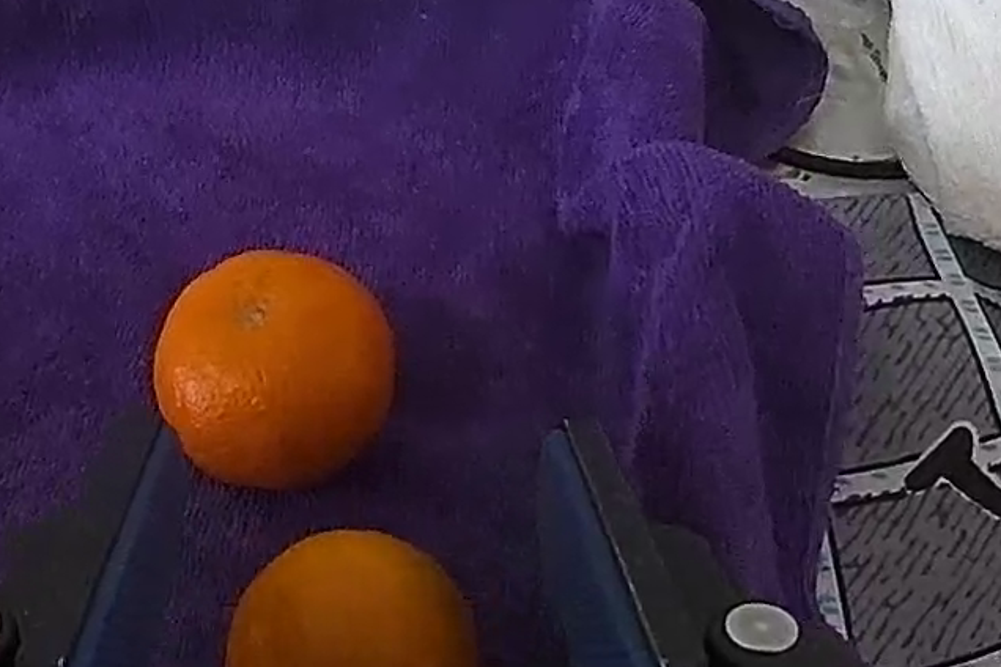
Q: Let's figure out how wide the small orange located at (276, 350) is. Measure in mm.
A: 39 mm
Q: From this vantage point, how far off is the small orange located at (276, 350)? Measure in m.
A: 0.146 m
